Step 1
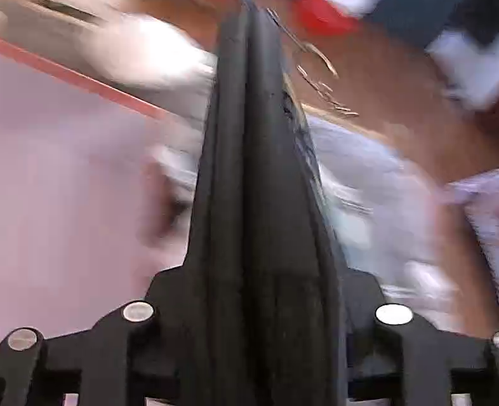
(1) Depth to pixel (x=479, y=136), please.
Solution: About 229.1cm
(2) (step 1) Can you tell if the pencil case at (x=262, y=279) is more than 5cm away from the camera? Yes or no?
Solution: Yes
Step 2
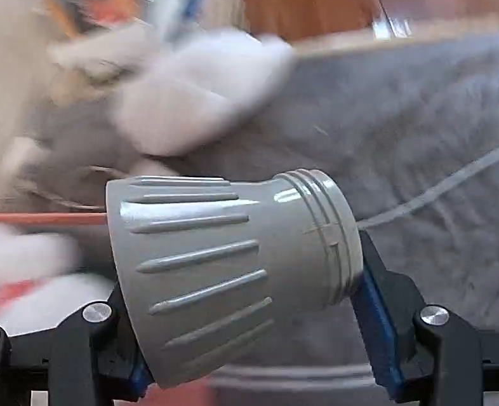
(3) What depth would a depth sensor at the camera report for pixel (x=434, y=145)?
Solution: About 34.1cm
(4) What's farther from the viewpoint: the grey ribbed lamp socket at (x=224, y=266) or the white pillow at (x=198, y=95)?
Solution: The white pillow
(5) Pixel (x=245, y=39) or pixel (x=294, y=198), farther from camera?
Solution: Pixel (x=245, y=39)
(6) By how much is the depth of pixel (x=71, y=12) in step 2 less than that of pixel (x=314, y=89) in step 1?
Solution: 102.0cm
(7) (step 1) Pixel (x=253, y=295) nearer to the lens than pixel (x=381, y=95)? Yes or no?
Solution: Yes
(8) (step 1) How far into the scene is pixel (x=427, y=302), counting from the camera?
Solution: About 58.8cm
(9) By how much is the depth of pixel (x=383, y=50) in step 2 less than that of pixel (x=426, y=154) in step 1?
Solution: 134.0cm
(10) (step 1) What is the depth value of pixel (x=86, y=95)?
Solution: About 47.5cm
